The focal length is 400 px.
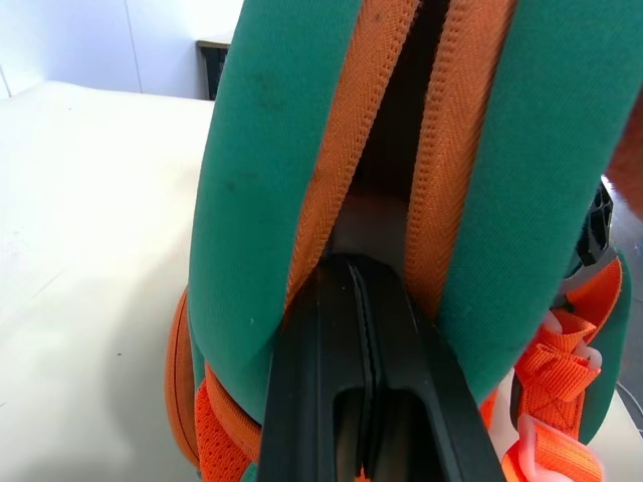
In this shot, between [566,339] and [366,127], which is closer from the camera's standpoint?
[366,127]

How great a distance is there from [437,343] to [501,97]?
0.137 feet

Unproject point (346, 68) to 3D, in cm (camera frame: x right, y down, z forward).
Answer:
(0.4, -2.9, 6.7)

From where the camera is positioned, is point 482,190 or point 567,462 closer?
point 482,190

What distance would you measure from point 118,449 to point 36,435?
0.042 metres

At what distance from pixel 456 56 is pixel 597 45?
2.0 cm

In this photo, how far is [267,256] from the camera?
7.4 cm

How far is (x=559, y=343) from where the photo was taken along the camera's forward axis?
162mm

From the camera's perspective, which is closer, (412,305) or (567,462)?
(412,305)

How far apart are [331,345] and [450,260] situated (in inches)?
1.05

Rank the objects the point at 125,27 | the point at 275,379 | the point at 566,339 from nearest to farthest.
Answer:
1. the point at 275,379
2. the point at 566,339
3. the point at 125,27

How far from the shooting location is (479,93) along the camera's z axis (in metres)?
0.064

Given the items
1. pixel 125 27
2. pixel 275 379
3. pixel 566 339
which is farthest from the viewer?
pixel 125 27

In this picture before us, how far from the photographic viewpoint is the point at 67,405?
0.679ft

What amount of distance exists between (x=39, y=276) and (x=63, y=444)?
145 millimetres

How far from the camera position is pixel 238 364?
0.083 metres

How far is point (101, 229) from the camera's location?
0.342m

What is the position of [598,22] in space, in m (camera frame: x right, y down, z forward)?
(0.042, -0.033, 0.059)

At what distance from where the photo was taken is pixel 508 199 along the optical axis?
0.216 feet

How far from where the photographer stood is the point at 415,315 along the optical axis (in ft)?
0.238

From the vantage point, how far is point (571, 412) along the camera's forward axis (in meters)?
0.169

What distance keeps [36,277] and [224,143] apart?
289 mm

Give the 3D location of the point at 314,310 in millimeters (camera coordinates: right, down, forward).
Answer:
(-1, 12, 73)
